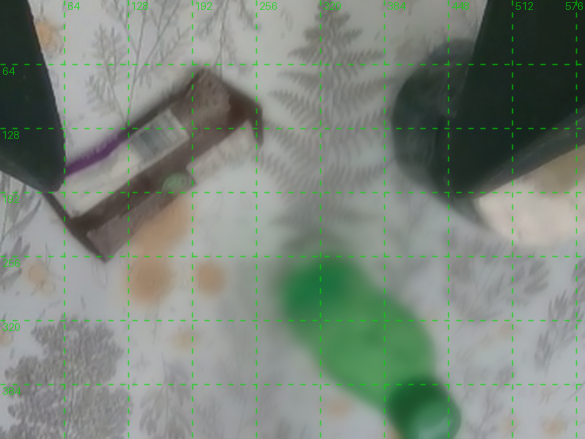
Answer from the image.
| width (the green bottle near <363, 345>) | 5.7cm |
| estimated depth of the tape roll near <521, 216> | 34.4cm |
